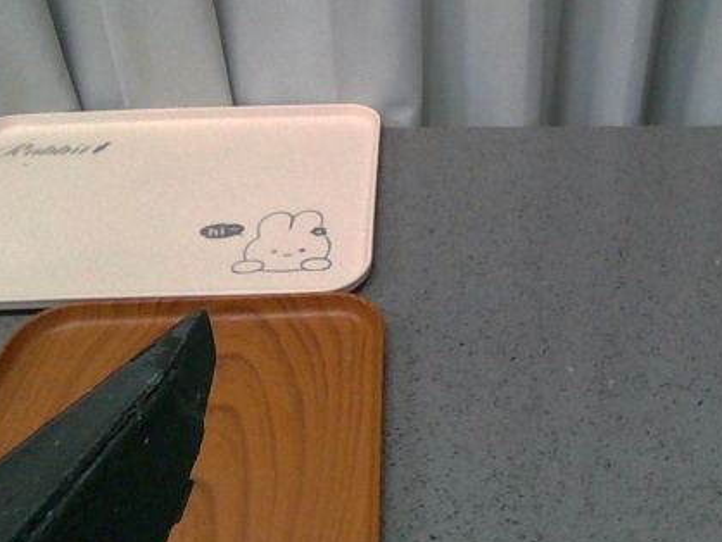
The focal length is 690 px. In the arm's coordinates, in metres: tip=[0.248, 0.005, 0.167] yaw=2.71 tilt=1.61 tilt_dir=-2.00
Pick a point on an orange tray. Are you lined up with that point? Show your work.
Orange tray: at (285, 492)
Where the gripper would land if lowered vertically: below the image
Gap right in the image ≈ -0.083 m
Gap up in the image ≈ 0.137 m
Image right, in the arm's axes = (cos(yaw), sin(yaw)) = (cos(2.71), sin(2.71)) = (-0.908, 0.418)
Image up, in the arm's axes = (-sin(yaw), cos(yaw)) = (-0.418, -0.908)
Move = gap right × image right + gap up × image up = -0.083 × (-0.908, 0.418) + 0.137 × (-0.418, -0.908) = (0.018, -0.159) m
Goal = tip + move = (0.248, 0.005) + (0.018, -0.159) = (0.266, -0.154) m
Length of the move = √(0.018² + (-0.159)²) = 0.160 m
Lined up (within 0.02 m)? 0.160 ≥ 0.02, so no
